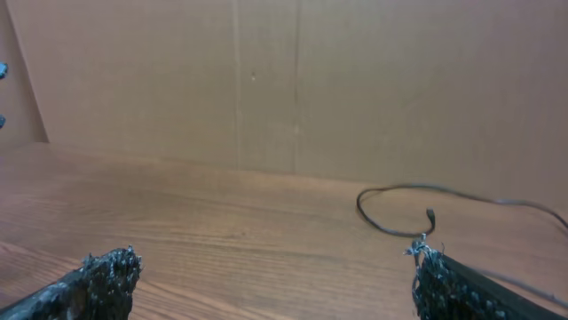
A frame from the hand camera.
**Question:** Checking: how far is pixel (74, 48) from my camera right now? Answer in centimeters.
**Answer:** around 75.8 cm

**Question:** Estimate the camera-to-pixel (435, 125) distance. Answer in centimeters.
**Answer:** around 56.3 cm

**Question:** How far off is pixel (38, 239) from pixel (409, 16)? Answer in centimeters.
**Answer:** around 74.3 cm

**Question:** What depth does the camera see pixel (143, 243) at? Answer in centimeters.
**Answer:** around 46.1 cm

